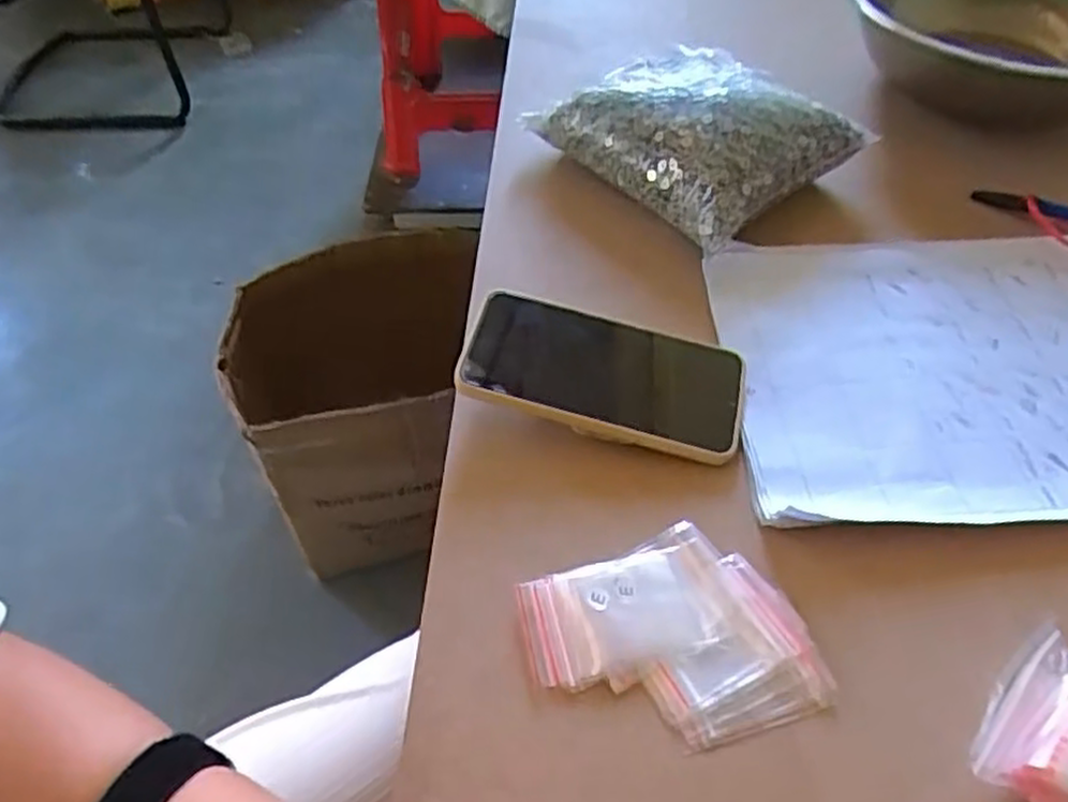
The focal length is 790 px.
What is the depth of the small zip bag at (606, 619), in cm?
37.7
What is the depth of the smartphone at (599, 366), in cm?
44.8
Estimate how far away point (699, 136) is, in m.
0.540
